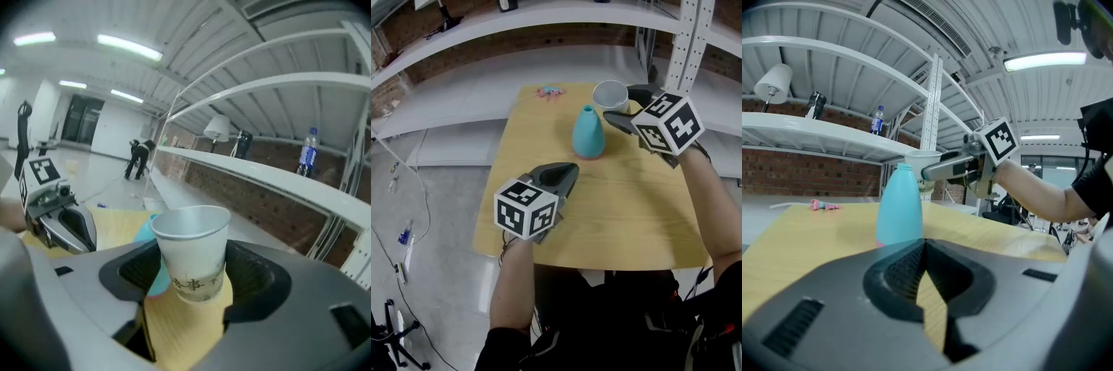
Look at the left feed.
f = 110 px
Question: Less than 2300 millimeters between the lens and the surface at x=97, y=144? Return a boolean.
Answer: False

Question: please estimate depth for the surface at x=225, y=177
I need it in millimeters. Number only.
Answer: 1243

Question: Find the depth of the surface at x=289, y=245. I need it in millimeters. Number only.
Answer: 567

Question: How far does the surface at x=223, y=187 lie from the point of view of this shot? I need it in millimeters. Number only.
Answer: 1247

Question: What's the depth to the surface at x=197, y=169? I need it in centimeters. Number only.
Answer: 174.4

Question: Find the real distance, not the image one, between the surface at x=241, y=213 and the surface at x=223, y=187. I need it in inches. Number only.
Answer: 14.9

